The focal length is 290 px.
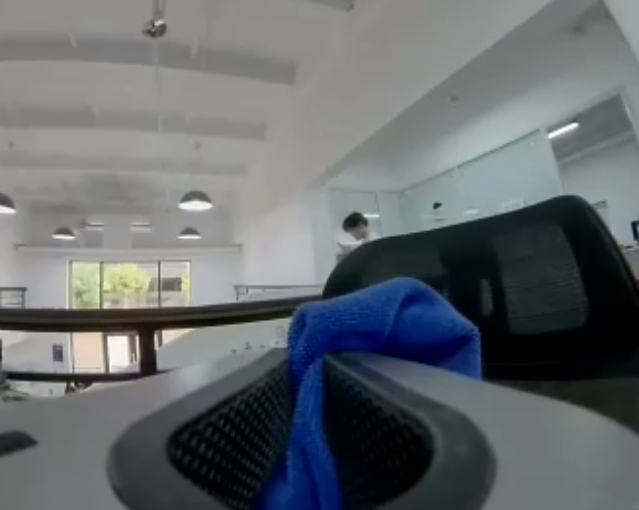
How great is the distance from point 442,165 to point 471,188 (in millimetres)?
573

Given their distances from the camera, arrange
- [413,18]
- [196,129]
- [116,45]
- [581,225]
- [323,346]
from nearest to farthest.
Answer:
[323,346], [581,225], [413,18], [116,45], [196,129]

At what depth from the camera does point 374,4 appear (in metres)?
1.999

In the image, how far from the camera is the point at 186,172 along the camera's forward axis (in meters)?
5.216

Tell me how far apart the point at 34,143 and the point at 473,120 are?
6.946m

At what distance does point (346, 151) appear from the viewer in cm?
264.5

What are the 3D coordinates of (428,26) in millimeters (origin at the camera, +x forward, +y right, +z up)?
(1559, 757, 1495)

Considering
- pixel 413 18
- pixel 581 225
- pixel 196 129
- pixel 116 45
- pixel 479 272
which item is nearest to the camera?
pixel 581 225

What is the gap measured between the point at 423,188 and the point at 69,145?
6.006 m

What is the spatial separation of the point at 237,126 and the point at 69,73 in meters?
2.660

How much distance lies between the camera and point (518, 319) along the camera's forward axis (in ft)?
0.883

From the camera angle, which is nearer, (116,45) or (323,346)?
(323,346)

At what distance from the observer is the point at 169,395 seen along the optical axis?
6.6 centimetres

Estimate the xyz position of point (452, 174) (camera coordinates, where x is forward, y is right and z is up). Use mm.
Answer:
(3828, 1860, 1071)

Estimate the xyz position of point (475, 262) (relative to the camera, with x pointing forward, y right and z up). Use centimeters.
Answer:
(32.2, 17.9, -1.3)

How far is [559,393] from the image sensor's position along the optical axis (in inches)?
9.29

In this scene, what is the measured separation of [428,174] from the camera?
4158mm

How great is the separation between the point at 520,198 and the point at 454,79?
2117mm

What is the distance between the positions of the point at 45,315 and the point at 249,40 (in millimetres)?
3328

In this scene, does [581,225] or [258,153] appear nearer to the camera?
[581,225]

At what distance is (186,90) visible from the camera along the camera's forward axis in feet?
11.311

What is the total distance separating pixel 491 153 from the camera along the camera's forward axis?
10.634 feet

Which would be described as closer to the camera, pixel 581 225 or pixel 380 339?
pixel 380 339
